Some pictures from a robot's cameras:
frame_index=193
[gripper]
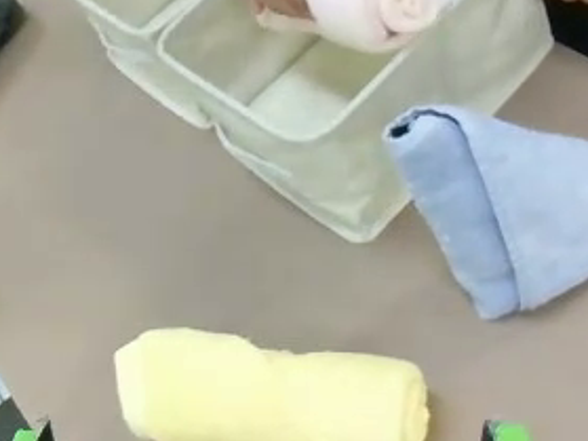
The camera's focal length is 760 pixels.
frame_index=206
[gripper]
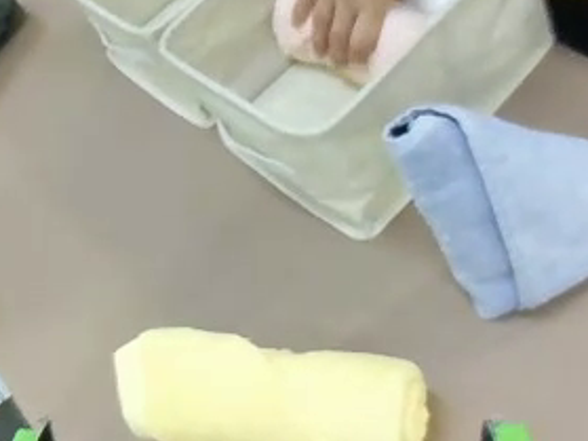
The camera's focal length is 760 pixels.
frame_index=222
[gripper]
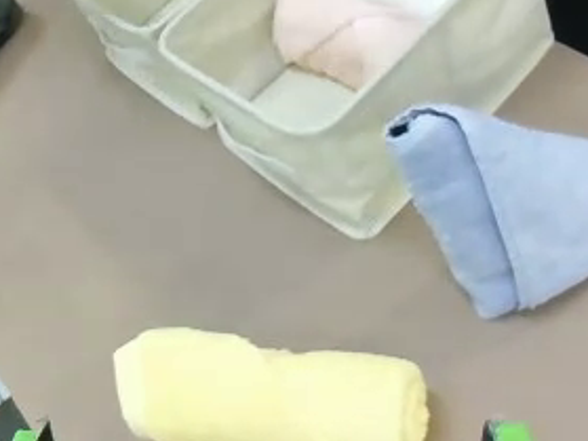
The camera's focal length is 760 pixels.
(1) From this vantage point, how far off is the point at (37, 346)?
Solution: 69.9 centimetres.
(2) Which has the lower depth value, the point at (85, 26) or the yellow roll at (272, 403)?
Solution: The yellow roll at (272, 403).
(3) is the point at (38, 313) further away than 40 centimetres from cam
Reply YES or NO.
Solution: YES.
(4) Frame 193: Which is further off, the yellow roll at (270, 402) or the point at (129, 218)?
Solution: The point at (129, 218).
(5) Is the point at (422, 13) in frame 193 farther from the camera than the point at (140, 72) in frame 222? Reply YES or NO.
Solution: NO.
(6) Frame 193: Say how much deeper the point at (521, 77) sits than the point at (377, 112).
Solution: 10.9 centimetres.
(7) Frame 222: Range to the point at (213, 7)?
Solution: 67.4 centimetres.
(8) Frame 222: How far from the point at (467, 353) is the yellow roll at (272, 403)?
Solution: 15.4 centimetres.
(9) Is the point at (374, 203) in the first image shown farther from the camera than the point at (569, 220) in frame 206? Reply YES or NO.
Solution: YES.
